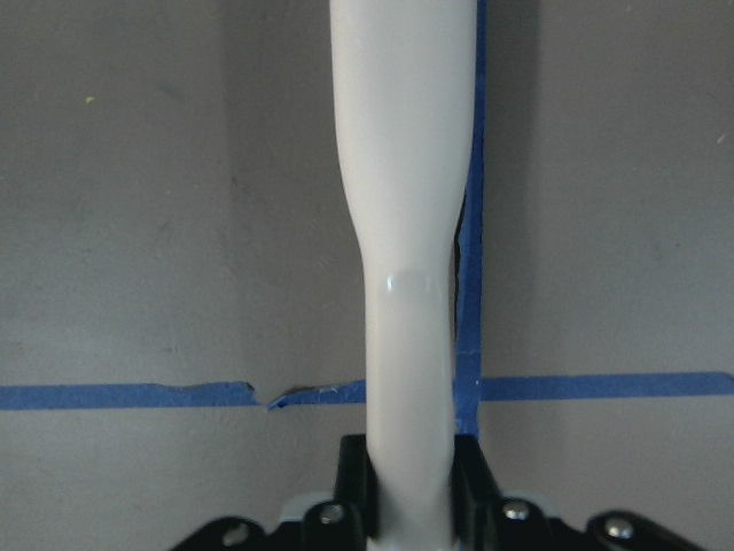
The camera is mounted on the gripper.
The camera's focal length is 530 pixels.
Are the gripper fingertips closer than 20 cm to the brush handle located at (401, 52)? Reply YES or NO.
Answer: YES
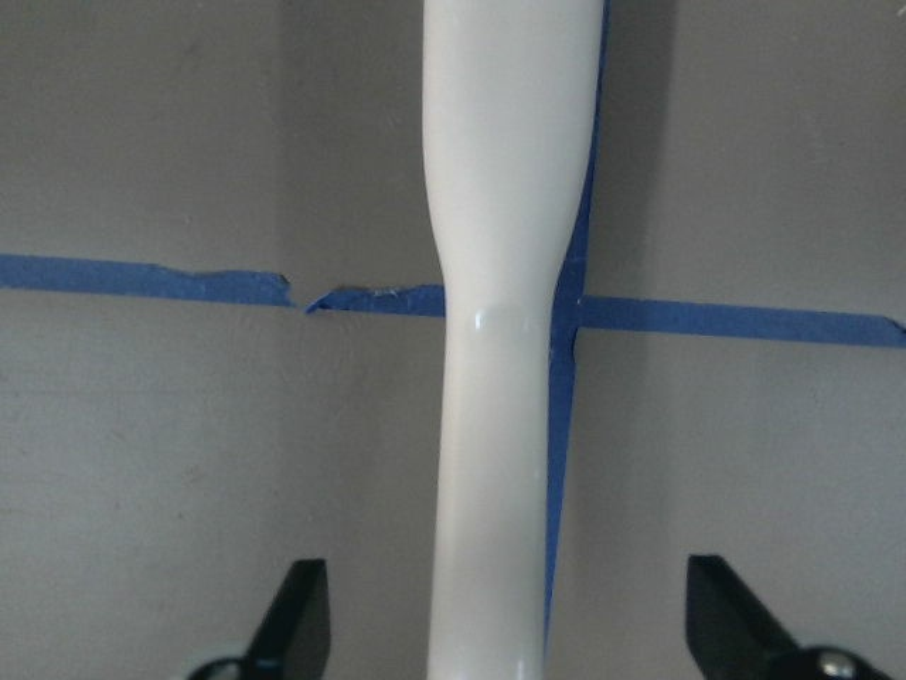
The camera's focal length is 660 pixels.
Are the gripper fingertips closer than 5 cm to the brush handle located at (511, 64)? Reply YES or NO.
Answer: NO
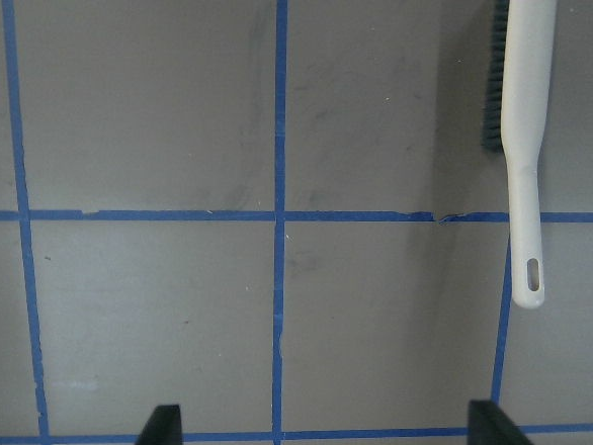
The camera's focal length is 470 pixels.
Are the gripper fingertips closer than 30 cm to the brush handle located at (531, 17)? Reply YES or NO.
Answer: NO
